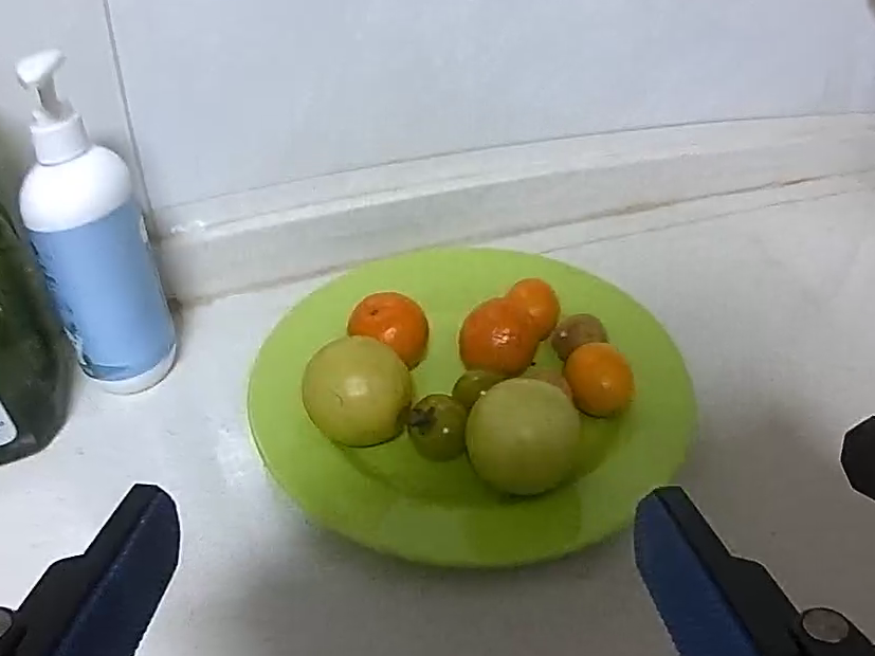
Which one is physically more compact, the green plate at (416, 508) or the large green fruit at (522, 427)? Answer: the large green fruit
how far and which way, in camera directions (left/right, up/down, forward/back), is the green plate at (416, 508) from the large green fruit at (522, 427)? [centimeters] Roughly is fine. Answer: 4 cm to the left, then 4 cm down, then 1 cm forward
